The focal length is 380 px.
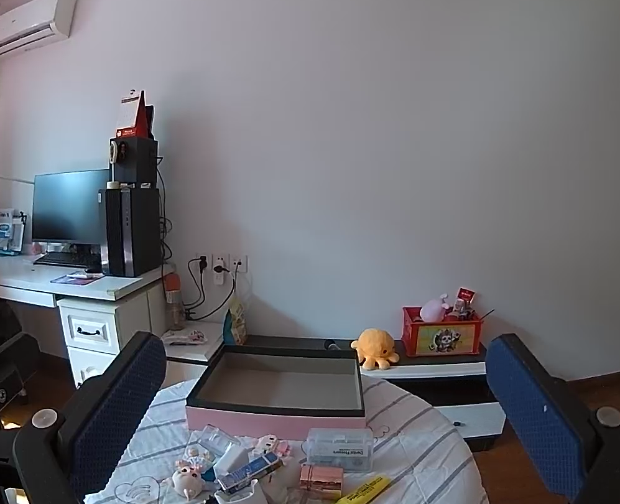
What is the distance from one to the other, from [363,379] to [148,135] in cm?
141.1

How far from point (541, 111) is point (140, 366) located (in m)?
2.05

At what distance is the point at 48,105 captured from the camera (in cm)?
177.1

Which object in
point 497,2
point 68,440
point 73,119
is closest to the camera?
point 68,440

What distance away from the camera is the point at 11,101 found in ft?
5.90

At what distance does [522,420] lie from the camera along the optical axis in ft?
0.29

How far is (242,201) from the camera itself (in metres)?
1.74

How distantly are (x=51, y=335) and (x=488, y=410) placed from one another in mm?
2432

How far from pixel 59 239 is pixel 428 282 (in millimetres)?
1858

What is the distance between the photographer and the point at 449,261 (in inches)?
67.47

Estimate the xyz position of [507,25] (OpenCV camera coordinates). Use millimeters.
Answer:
(1015, -1158, 1532)

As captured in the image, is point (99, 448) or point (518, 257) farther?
point (518, 257)

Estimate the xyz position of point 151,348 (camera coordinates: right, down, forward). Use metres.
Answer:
(-0.048, 0.030, 0.108)

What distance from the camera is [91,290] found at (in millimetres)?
1294

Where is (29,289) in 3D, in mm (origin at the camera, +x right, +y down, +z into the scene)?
(-1183, 178, 1298)

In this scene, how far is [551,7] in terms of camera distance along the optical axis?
1.48 meters

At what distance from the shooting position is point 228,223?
5.775 feet

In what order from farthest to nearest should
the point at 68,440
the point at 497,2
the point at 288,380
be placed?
the point at 497,2 → the point at 288,380 → the point at 68,440

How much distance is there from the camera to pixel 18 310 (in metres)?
1.97

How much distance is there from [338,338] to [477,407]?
728 mm

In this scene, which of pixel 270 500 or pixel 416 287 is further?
pixel 416 287

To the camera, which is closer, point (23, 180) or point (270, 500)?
point (270, 500)

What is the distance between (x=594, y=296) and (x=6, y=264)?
10.476 ft
